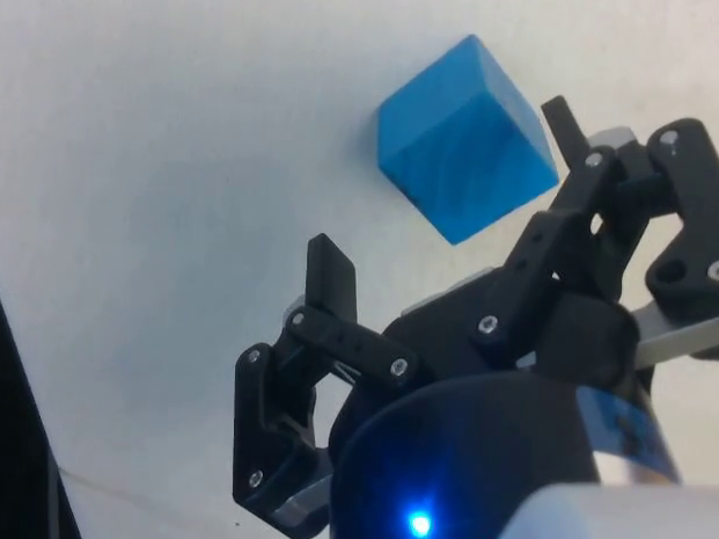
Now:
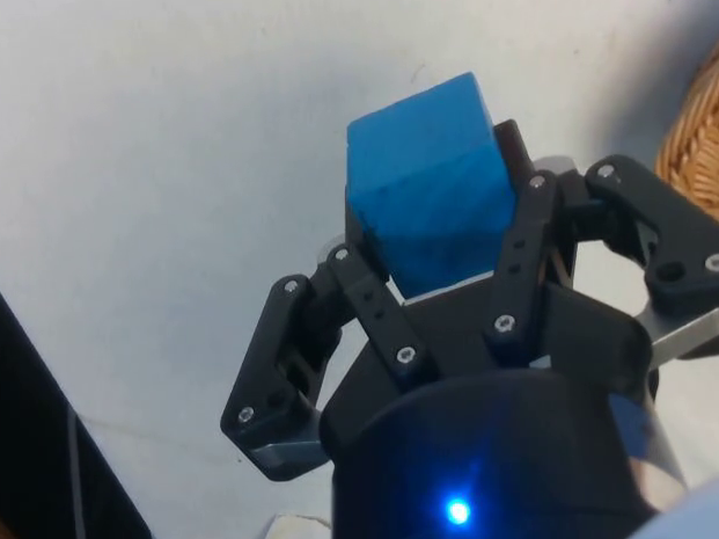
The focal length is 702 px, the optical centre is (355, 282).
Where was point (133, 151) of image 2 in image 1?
[248, 159]
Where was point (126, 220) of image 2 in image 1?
[206, 240]
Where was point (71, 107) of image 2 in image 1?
[185, 89]
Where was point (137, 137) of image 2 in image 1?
[260, 143]
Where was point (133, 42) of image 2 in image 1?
[303, 24]
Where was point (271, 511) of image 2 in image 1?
out of view
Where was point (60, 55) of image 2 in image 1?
[196, 19]
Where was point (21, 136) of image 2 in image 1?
[101, 112]
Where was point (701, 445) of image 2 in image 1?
out of view
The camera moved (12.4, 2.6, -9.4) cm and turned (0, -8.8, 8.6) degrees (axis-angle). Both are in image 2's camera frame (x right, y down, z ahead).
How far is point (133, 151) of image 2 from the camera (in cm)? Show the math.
Match in image 1: (248, 159)
Lens distortion: small
Corrected for the turn = (248, 159) rotated by (0, 8.8, -8.6) degrees = (339, 170)
Disparity in x = 339 - 133 = 206 px
Pixels from centre = 339 - 355 = -16 px
Depth = (focal length × move right - pixels from centre × move ahead) / disparity = (702 × 12.4 - (-16) × (-9.4)) / 206 = (8704.8 - 150.4) / 206 = 8554.4 / 206 = 41.5 cm
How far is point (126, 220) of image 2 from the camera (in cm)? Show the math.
Match in image 1: (206, 240)
Lens distortion: small
Corrected for the turn = (206, 240) rotated by (0, 8.8, -8.6) degrees = (311, 255)
Disparity in x = 311 - 126 = 185 px
Pixels from centre = 311 - 355 = -44 px
Depth = (focal length × move right - pixels from centre × move ahead) / disparity = (702 × 12.4 - (-44) × (-9.4)) / 185 = (8704.8 - 413.6) / 185 = 8291.2 / 185 = 44.8 cm
